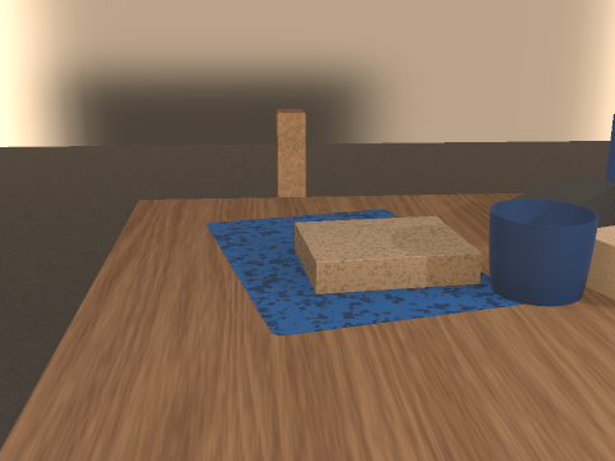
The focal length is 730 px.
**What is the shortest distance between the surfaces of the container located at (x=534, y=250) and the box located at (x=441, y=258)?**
0.007 meters

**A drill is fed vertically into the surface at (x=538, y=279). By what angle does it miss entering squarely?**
85°

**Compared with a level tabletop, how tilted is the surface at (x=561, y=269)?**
85°

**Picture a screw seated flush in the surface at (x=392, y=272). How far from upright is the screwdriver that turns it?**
90°

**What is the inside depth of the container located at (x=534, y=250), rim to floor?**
0.086 meters

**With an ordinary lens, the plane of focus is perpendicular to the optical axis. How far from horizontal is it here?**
73°

